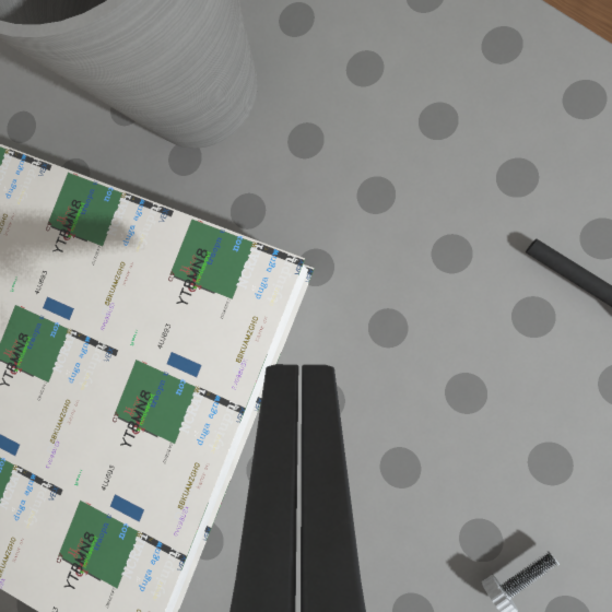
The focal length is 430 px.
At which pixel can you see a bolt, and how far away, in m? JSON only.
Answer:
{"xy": [516, 584], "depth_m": 0.146}

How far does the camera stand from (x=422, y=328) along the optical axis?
0.164 metres

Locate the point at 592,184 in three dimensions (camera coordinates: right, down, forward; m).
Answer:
(0.104, -0.044, 0.157)

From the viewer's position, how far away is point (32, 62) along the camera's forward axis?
200 millimetres

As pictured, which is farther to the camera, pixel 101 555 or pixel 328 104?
pixel 328 104

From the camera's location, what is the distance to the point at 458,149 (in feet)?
0.545

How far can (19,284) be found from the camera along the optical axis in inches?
6.58

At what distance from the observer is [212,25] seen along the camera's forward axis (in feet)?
0.406

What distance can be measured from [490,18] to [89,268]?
18.1cm

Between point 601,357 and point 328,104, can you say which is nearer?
point 601,357

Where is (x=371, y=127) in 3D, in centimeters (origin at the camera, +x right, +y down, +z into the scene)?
(2.6, -7.1, 17.2)

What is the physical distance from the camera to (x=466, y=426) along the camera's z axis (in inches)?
6.26

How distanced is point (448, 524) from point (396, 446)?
3.3cm

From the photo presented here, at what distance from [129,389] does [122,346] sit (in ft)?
0.051

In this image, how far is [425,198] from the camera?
167 mm

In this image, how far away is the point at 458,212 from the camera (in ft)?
0.540

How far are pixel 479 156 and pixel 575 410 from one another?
99mm
